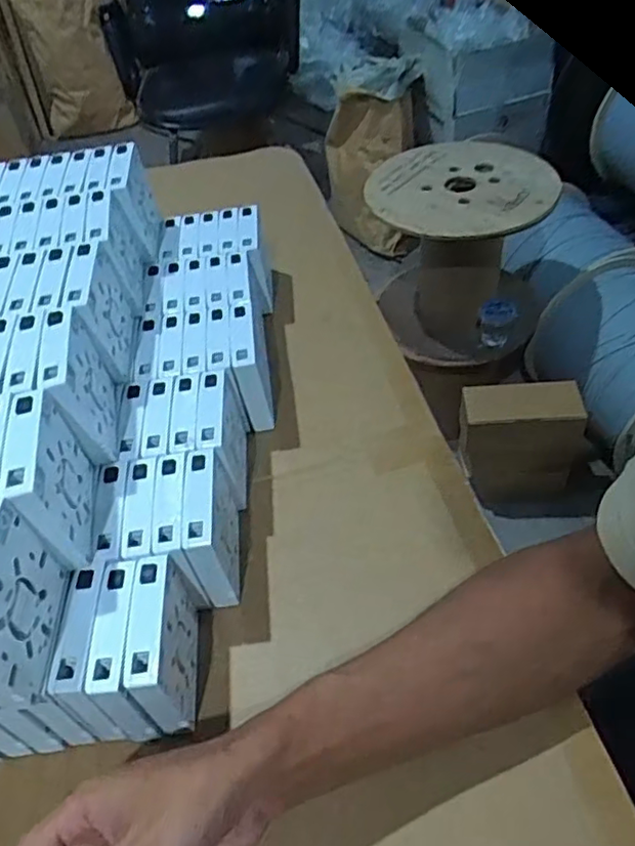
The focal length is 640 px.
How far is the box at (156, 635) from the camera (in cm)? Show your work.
Edges: (166, 556), (161, 731)
Physical size ≈ 11.6 cm
Size in pixels = √((166 - 161)² + (731 - 556)²) = 175 px
Depth = focal length × physical size / size in pixels = 640 × 11.6 / 175 = 42.4 cm
